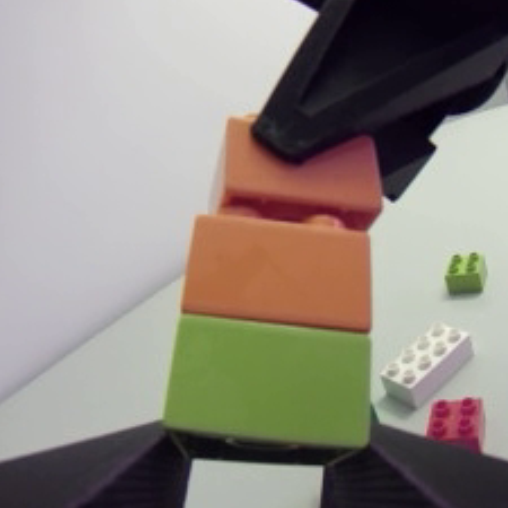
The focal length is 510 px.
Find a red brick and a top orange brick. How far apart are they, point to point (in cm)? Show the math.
Red brick: pixel (452, 423), depth ≈ 27.4 cm
Top orange brick: pixel (301, 172), depth ≈ 9.7 cm
Offset across the image ≈ 14.5 cm
Depth offset = 27.4 − 9.7 = 17.7 cm
Straight-line distance = √(offset across the image² + depth offset²) = √(14.5² + 17.7²) = 22.9 cm
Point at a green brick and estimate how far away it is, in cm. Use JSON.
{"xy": [269, 382], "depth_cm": 8.1}
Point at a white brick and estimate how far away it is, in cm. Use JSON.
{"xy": [421, 360], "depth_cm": 33.1}
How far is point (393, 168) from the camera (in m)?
0.162
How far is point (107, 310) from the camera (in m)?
0.704
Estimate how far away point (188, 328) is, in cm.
8.5
